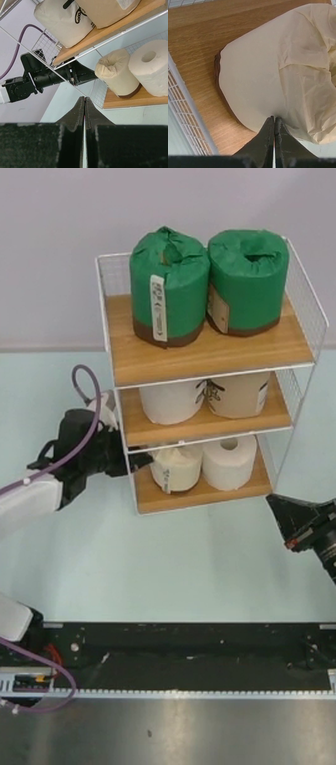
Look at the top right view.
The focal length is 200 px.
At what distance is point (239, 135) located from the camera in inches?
9.16

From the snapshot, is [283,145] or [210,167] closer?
[210,167]

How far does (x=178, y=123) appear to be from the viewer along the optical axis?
0.688ft

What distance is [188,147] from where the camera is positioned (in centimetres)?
21.2

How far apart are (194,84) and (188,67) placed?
0.74 inches

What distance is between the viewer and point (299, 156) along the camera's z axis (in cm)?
7.7

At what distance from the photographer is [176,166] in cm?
3.5

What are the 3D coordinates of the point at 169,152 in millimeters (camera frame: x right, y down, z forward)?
(-82, 69, 203)

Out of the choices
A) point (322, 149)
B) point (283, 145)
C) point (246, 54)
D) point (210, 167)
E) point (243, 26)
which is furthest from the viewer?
point (322, 149)

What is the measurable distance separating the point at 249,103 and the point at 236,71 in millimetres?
32

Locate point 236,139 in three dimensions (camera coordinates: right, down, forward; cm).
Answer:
(-1.8, 6.4, 23.0)

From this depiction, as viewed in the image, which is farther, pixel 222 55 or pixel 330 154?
pixel 330 154

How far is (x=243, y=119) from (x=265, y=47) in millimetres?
90

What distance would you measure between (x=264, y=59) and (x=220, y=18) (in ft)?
0.365

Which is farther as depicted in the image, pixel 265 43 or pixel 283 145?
pixel 265 43

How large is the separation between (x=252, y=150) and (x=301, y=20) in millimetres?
97

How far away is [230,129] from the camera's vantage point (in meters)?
0.228

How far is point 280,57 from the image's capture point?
0.133 m

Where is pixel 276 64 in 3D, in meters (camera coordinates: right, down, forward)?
(0.017, -0.013, 0.136)

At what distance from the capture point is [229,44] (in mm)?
211

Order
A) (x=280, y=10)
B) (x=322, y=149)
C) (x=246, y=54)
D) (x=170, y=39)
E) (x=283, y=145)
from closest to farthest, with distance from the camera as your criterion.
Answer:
(x=283, y=145) → (x=246, y=54) → (x=170, y=39) → (x=280, y=10) → (x=322, y=149)

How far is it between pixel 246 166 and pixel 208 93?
0.189 metres

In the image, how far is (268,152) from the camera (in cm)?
8.2
